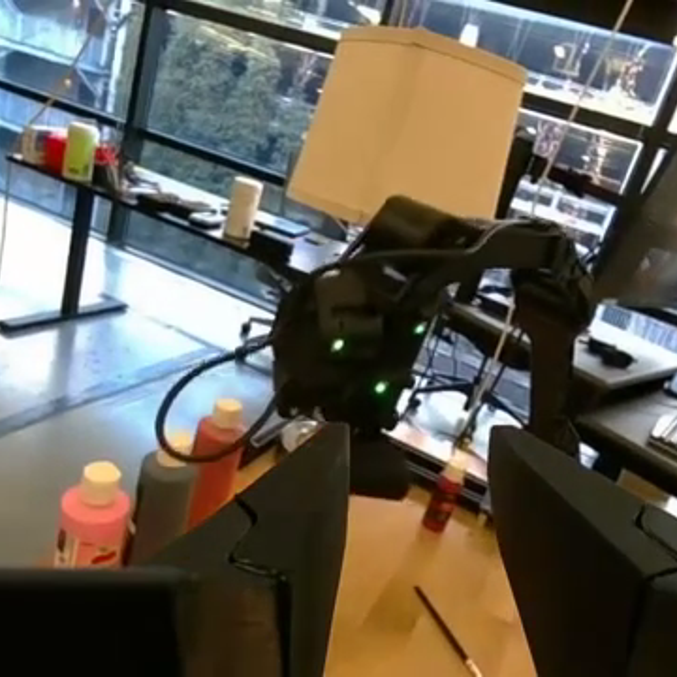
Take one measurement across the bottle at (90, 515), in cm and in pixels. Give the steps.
True span ≈ 4.5 cm
Edges: (63, 512), (127, 519)
Span in pixels = √((127 − 63)² + (519 − 512)²) = 64 px
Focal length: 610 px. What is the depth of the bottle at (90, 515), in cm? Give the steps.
Distance from the camera = focal length × true span ÷ span in pixels = 610 × 4.5 ÷ 64 = 42.9 cm
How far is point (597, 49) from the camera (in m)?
3.172
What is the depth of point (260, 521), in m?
0.068
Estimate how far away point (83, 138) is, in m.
2.403
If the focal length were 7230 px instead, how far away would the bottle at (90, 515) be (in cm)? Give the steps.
Distance from the camera = focal length × true span ÷ span in pixels = 7230 × 4.5 ÷ 64 = 508.4 cm
